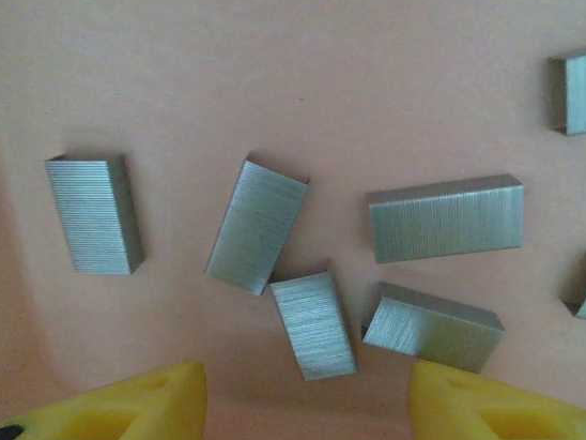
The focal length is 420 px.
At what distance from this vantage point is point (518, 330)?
92 millimetres

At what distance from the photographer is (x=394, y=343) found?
91 millimetres

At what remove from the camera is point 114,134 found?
8.2cm

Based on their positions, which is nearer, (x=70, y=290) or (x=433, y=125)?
(x=433, y=125)

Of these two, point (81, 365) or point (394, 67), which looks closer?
point (394, 67)

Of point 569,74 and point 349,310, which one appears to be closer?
point 569,74

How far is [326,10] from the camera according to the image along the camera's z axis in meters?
0.070

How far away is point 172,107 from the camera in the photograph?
78 millimetres

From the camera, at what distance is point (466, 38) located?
2.69 inches

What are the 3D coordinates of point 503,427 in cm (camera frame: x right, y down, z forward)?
(3.6, 3.6, 7.0)

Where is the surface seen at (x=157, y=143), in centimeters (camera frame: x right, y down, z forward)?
(-2.6, -1.5, 8.2)

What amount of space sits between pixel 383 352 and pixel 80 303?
0.074 m

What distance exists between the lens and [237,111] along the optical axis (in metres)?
0.078

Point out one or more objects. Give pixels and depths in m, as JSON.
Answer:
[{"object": "salmon-pink tray", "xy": [281, 34], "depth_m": 0.072}]

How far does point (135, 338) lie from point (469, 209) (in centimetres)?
8.3

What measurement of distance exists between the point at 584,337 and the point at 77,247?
11.4 centimetres

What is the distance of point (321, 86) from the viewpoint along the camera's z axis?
0.244ft
